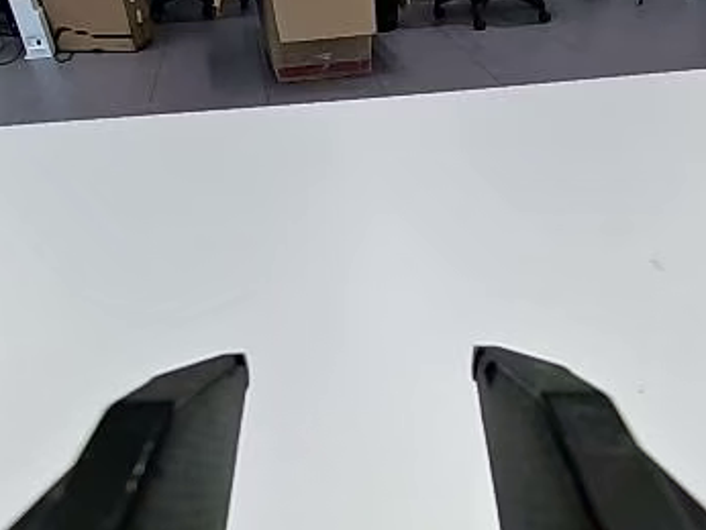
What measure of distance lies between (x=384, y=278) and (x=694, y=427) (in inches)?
5.30

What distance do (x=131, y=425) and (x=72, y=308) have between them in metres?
0.221

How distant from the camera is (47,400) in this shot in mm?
228

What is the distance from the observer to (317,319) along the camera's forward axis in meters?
0.257

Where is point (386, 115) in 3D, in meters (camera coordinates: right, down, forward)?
(0.023, -0.100, 0.419)

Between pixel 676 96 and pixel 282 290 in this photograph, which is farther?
pixel 676 96

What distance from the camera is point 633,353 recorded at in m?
0.234

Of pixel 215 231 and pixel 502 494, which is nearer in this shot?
pixel 502 494

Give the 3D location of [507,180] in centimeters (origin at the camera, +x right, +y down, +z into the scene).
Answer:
(8.6, -4.7, 34.5)

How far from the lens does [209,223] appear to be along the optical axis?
325 millimetres

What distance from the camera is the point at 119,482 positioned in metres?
0.063

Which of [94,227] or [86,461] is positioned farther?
[94,227]

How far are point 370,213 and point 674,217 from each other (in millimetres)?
155

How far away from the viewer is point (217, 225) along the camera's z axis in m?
0.323

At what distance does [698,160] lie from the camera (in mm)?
355

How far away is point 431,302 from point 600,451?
197mm

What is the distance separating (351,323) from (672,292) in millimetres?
139

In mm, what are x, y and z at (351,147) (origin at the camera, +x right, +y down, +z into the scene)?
(0, -72, 384)

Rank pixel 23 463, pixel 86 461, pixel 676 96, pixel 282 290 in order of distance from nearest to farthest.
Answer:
pixel 86 461
pixel 23 463
pixel 282 290
pixel 676 96

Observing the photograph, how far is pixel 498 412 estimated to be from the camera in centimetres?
8.8

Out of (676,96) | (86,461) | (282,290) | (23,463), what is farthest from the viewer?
(676,96)

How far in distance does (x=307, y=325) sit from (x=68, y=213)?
165 millimetres

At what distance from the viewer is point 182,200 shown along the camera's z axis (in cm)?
34.5
